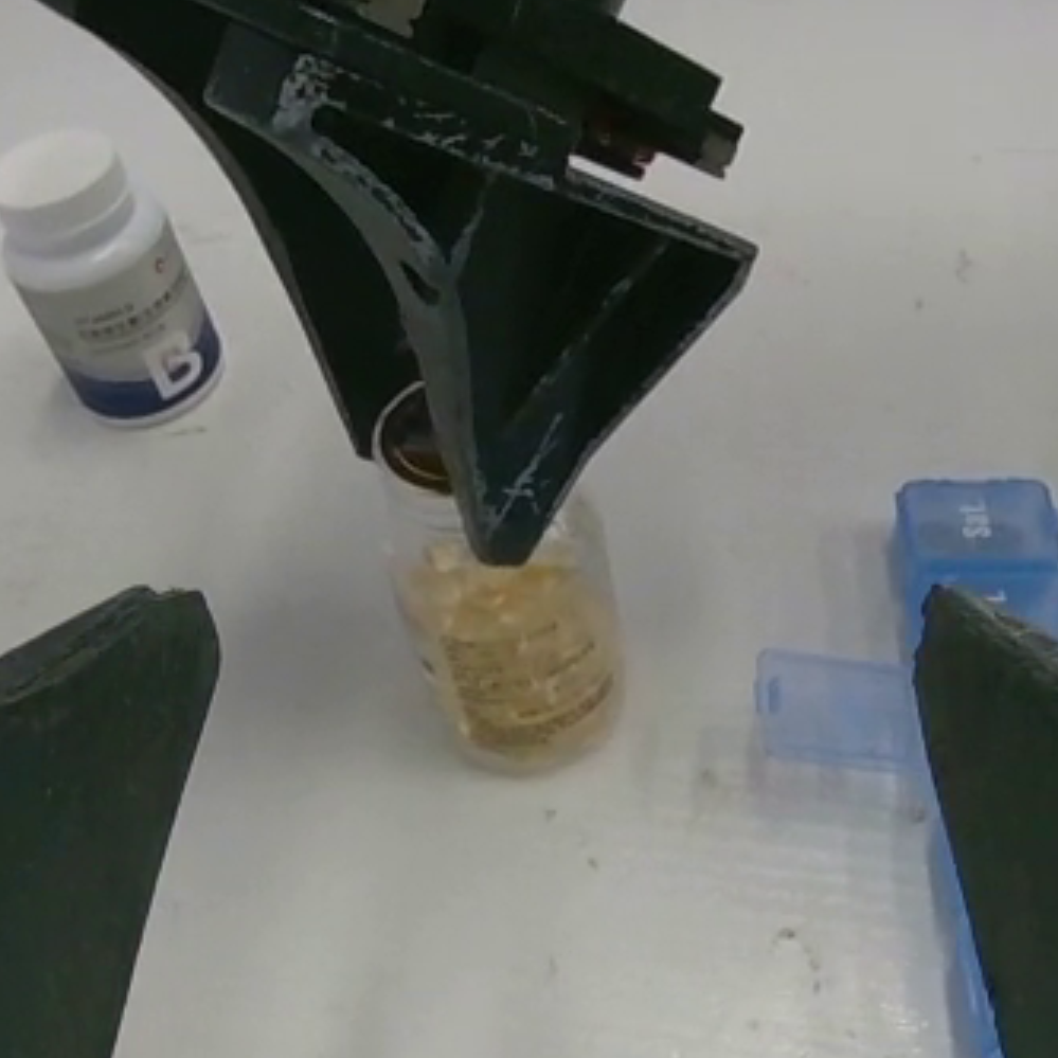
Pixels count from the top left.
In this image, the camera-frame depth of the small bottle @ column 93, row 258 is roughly 0.364m.
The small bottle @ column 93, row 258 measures 0.047m across.
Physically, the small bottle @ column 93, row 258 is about 0.094m in length.
